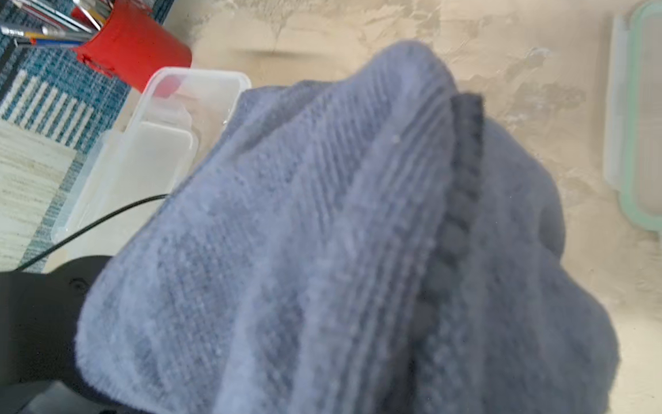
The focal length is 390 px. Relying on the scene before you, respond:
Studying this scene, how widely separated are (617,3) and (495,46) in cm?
11.3

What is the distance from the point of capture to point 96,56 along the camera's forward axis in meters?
0.530

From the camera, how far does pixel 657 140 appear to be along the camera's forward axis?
0.273 m

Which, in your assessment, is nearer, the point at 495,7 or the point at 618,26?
the point at 618,26

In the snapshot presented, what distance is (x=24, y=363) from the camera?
153mm

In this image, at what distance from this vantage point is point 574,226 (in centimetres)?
28.9

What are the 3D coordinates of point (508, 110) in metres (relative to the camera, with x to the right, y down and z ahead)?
(0.168, -0.085, 0.342)

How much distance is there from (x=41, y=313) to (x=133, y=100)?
62.2 centimetres

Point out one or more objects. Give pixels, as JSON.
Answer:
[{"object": "cloth", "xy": [351, 263]}]

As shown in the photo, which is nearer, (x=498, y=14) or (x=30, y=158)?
(x=498, y=14)

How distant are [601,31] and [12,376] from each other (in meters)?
0.441

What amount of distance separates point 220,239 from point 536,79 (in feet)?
1.175

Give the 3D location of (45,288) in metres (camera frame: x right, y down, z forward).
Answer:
(-0.101, 0.027, 0.161)

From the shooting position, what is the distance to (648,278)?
0.255 meters

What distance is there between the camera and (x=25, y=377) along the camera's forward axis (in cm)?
15.2

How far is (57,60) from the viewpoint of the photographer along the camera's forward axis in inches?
25.60

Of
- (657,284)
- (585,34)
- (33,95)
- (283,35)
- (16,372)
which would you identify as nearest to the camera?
(16,372)

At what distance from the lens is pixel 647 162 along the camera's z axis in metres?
0.273
